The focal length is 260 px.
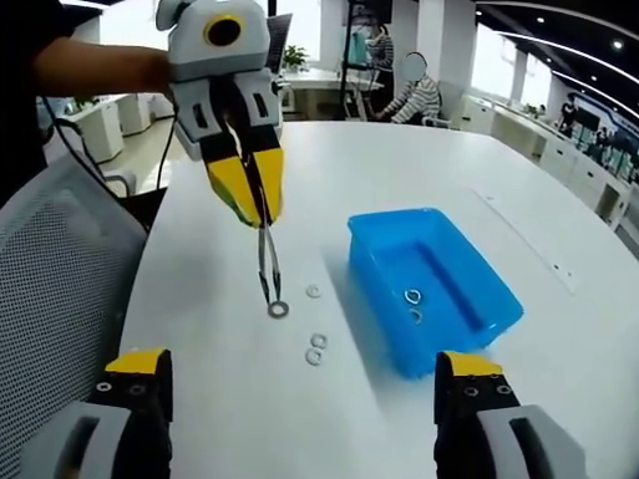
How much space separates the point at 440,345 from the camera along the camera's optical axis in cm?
21.2

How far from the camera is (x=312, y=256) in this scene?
0.297 meters

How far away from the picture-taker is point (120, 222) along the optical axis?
0.266m

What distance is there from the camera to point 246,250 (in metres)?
0.297

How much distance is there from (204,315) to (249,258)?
87 mm

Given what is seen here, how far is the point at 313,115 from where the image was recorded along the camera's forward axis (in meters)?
2.754

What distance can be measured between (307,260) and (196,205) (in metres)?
0.200

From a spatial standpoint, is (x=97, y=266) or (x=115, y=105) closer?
(x=97, y=266)

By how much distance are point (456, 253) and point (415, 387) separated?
154 mm

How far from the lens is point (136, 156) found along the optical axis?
238.6 centimetres

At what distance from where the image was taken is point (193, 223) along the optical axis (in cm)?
33.1

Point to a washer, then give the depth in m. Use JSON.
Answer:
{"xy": [278, 307], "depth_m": 0.239}

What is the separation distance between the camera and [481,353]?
8.03 inches

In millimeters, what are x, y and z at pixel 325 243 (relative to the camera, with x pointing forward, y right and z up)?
(317, 7, -4)

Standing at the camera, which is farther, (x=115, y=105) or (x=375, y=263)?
(x=115, y=105)

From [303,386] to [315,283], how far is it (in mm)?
110

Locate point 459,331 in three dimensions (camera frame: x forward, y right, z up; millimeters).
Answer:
(222, 138, -90)

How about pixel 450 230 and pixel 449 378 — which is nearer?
pixel 449 378
